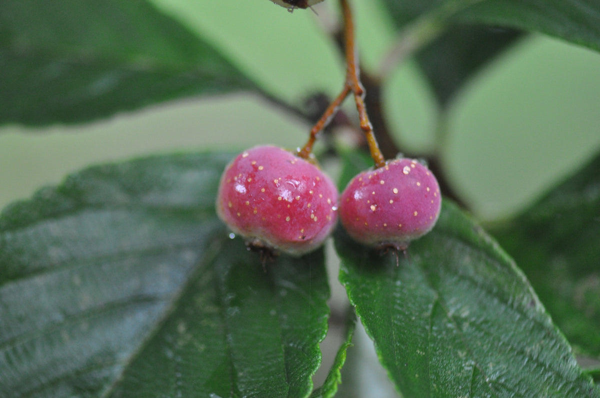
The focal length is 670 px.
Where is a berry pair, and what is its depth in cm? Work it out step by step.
Location: (312, 201)
Edges: (218, 198), (440, 206)
Size in pixels = √((440 - 218)² + (206 - 198)²) = 222 px
Physical size ≈ 2.3 cm
Distance = focal length · physical size / size in pixels = 670 · 2.3 / 222 = 6.9 cm
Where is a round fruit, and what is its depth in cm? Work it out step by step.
Location: (276, 200)
Edges: (221, 176), (334, 224)
Size in pixels = √((334 - 221)² + (224 - 176)²) = 123 px
Physical size ≈ 1.3 cm
Distance = focal length · physical size / size in pixels = 670 · 1.3 / 123 = 7.1 cm
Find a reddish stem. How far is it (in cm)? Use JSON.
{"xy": [323, 122], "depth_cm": 7.2}
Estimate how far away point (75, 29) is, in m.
0.103
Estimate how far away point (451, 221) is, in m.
0.078
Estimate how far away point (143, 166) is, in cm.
9.2
